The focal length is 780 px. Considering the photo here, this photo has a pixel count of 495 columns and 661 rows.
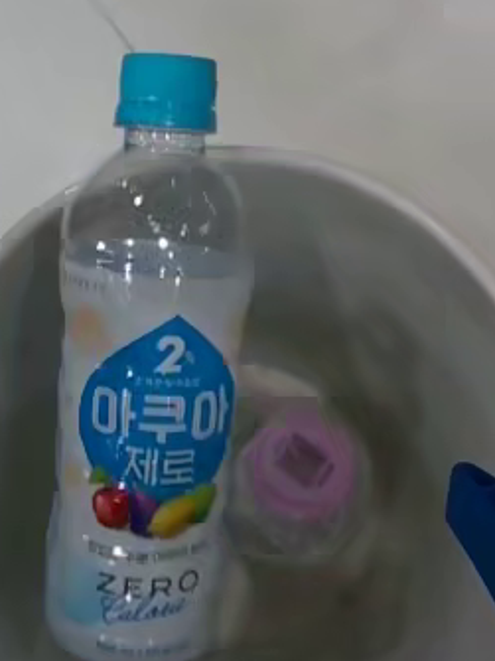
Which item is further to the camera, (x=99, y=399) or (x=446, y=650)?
(x=446, y=650)

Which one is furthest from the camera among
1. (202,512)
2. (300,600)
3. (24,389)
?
(300,600)

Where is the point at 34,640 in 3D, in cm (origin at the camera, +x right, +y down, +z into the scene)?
(-7.8, 11.4, 28.5)

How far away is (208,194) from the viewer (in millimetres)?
240

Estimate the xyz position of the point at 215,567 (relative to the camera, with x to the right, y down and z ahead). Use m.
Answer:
(-0.011, 0.081, 0.272)

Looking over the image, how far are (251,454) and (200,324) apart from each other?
20.0 cm

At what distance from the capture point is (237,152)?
10.76 inches

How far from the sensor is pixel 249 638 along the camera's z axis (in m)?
0.406

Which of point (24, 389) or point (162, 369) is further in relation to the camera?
point (24, 389)

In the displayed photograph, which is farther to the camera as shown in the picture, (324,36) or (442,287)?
(324,36)

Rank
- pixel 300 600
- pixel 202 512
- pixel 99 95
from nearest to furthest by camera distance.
pixel 202 512
pixel 300 600
pixel 99 95

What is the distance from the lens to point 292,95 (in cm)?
53.3

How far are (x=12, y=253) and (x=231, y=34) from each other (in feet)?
1.138

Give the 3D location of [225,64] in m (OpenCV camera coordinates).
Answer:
(-0.015, -0.190, 0.542)

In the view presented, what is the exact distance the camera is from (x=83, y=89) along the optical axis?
539 mm

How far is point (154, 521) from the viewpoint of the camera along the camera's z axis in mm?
249

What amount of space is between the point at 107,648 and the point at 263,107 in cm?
38.3

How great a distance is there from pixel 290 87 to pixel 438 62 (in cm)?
10.1

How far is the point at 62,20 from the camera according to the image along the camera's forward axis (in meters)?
0.555

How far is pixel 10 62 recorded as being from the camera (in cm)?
54.7

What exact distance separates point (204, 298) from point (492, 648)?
0.429ft

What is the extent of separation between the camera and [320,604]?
0.414m

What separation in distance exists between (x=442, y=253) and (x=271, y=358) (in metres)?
0.185
